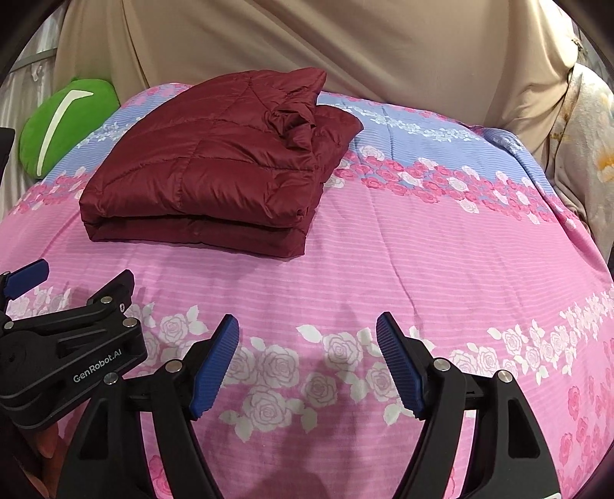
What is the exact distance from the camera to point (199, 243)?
168 mm

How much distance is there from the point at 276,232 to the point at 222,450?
13.1cm

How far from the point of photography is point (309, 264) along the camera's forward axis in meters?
0.161

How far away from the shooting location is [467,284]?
0.158 m

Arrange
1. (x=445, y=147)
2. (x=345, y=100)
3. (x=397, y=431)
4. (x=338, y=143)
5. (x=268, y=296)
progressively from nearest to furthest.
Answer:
(x=397, y=431), (x=268, y=296), (x=338, y=143), (x=445, y=147), (x=345, y=100)

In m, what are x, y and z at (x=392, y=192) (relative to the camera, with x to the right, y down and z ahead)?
(0.097, -0.075, 0.252)

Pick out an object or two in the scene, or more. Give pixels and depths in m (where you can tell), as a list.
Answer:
- floral cloth [587,153]
- bunched collar [295,123]: 0.178 m

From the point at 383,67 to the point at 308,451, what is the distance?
658 mm

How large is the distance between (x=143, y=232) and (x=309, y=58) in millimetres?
525

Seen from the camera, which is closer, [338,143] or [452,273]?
[452,273]

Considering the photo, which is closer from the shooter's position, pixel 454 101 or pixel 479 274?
pixel 479 274

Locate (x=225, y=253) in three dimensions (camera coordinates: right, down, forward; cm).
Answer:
(-5.9, -0.3, 16.5)

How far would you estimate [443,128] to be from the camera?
0.438 m

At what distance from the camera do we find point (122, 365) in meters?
0.065

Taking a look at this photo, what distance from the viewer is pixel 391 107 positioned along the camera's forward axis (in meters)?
0.469

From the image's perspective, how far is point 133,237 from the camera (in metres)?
0.165

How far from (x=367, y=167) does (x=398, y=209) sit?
96 millimetres

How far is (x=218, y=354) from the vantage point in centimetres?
8.6
